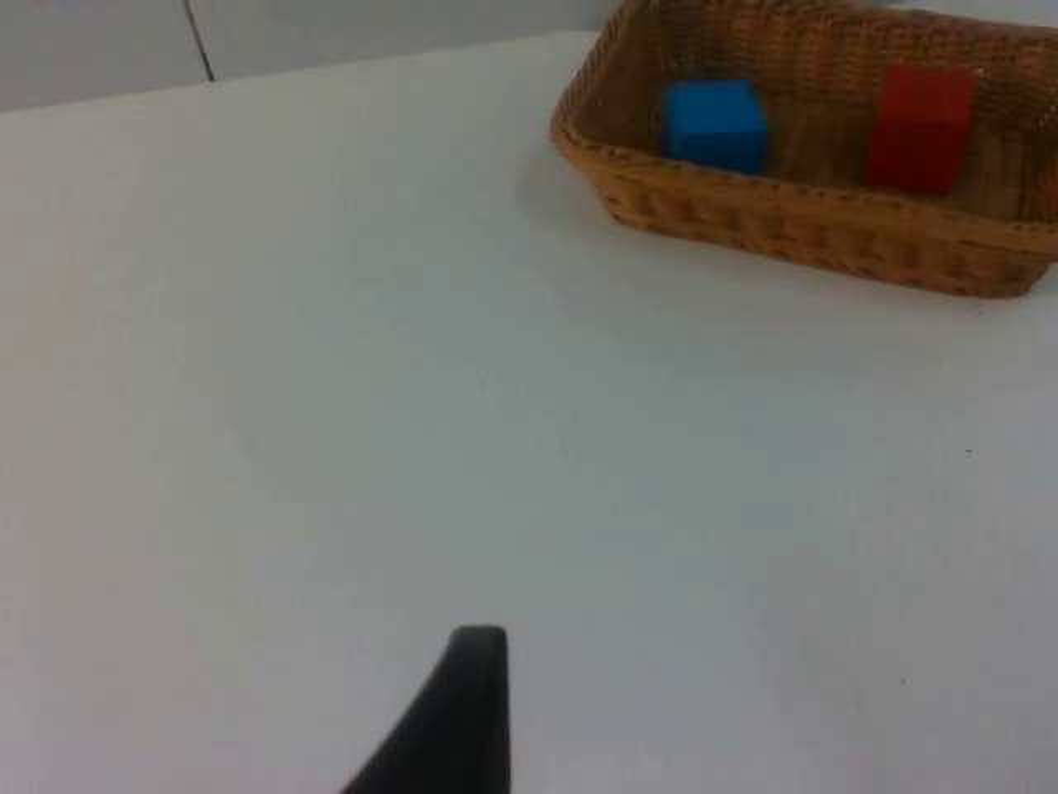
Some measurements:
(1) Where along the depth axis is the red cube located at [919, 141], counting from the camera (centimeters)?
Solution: 56.5 cm
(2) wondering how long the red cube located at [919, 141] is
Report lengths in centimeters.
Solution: 6.9 cm
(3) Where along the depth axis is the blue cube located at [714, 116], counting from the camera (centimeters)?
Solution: 56.3 cm
